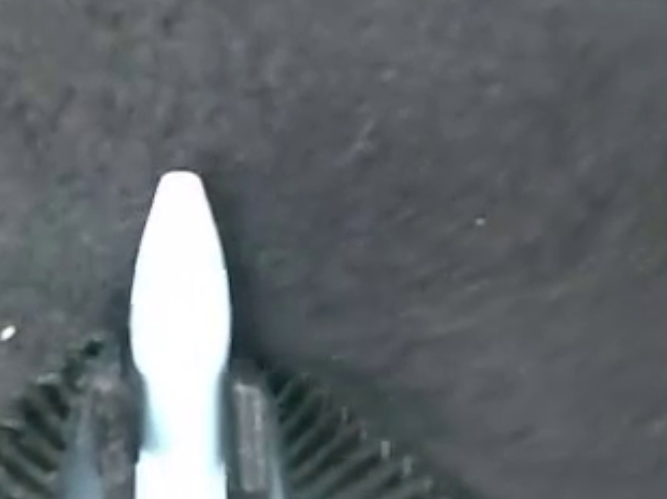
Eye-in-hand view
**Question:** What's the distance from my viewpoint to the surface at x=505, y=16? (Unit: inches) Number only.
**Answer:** 3.6

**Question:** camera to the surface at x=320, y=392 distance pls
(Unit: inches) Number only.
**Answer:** 4.3

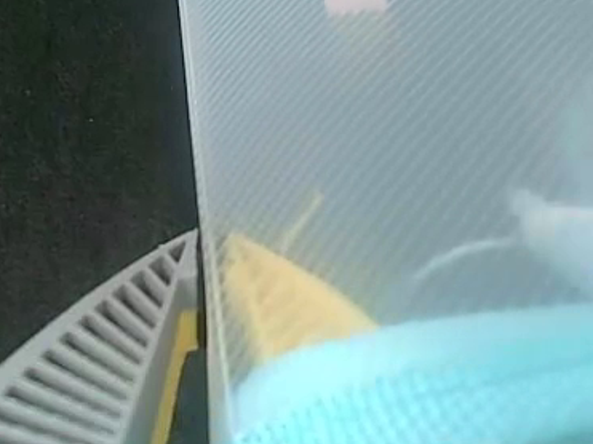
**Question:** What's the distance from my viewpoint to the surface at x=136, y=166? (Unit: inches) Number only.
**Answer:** 9.5

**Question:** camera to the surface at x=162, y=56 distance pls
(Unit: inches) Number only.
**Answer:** 8.9

